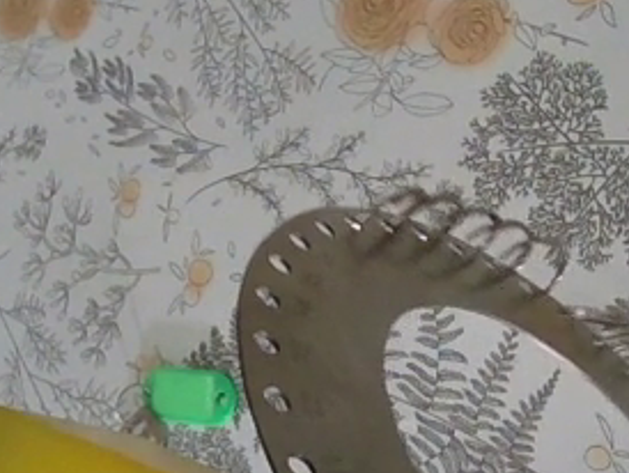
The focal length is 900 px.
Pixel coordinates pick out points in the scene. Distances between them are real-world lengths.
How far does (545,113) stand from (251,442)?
164mm

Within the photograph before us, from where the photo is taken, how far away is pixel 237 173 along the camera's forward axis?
37.6 centimetres

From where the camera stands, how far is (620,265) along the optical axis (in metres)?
0.28

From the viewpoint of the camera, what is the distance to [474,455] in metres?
0.29

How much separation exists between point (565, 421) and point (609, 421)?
0.047 feet

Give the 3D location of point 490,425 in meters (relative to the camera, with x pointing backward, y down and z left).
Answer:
(-0.291, 0.063, -0.059)

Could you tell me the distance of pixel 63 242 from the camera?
428 mm

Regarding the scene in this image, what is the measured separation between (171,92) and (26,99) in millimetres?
97

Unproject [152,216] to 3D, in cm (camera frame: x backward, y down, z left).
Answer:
(-39.9, -0.7, 6.9)

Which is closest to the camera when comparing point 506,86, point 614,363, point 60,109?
point 614,363

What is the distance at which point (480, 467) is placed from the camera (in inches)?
11.42

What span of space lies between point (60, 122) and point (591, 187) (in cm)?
26.4

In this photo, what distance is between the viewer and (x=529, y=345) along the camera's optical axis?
290mm

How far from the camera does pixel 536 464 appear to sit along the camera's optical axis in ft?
0.92

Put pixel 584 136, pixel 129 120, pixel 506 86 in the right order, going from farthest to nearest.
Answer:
pixel 129 120 > pixel 506 86 > pixel 584 136

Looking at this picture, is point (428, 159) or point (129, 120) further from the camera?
point (129, 120)

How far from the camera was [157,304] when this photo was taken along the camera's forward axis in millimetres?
387

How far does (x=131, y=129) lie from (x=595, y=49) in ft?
0.69

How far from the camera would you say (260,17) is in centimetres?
38.7

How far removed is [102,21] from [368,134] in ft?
0.54

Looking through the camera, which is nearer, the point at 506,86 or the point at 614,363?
the point at 614,363

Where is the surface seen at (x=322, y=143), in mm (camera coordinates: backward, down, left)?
(-355, -35, -4)

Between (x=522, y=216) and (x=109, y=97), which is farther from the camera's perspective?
(x=109, y=97)
